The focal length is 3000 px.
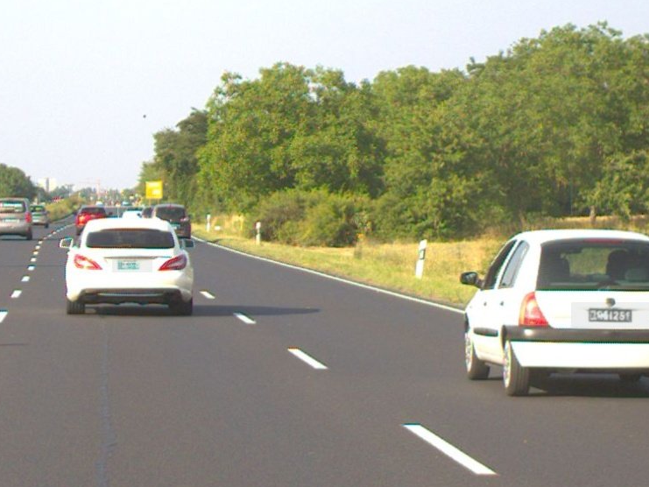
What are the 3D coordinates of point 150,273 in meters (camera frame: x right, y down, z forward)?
(-2.47, 0.43, 42.46)

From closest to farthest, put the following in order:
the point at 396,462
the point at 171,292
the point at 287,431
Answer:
the point at 396,462
the point at 287,431
the point at 171,292

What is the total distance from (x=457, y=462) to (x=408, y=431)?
8.15 feet

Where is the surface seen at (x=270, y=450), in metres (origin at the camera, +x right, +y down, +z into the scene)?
(-0.35, 1.32, 19.27)

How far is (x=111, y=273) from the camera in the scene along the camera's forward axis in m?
42.5

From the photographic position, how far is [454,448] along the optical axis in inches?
770

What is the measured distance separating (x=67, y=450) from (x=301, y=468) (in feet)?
5.94

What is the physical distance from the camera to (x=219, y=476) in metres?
17.5

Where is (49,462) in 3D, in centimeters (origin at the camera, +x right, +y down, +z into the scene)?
(-167, 133, 1821)

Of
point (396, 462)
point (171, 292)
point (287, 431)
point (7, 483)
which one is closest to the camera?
point (7, 483)

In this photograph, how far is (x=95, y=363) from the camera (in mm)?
29527

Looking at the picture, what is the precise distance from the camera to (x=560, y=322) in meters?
24.3

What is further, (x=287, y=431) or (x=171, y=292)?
(x=171, y=292)

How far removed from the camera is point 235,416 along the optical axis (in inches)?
881

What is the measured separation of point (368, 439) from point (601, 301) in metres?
4.63

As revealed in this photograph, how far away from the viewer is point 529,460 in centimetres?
1859

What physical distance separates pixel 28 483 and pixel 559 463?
3.64 metres

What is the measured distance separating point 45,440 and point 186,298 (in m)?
23.0

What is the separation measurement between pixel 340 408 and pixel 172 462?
526 cm

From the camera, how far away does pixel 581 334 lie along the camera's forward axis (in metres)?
24.0

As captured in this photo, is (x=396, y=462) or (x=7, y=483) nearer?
(x=7, y=483)

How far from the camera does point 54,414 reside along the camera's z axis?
882 inches

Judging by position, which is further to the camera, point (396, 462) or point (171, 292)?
point (171, 292)
